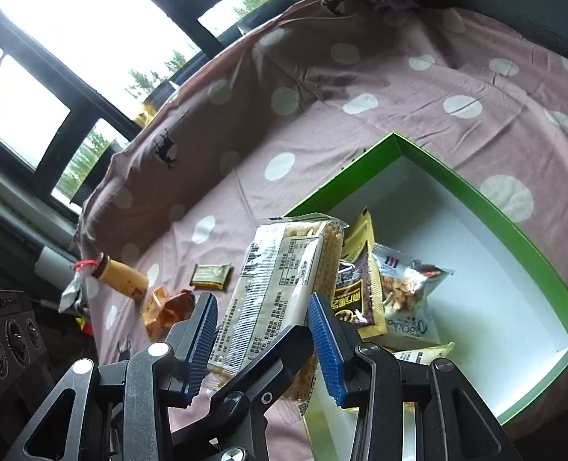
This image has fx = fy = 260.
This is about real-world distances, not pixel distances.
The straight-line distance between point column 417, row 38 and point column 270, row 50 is 34.7 cm.
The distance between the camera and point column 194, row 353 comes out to 7.6 cm.
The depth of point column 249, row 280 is 14.9 cm.
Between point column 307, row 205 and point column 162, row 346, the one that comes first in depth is point column 162, row 346.
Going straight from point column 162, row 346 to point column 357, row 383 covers 6.2 cm.
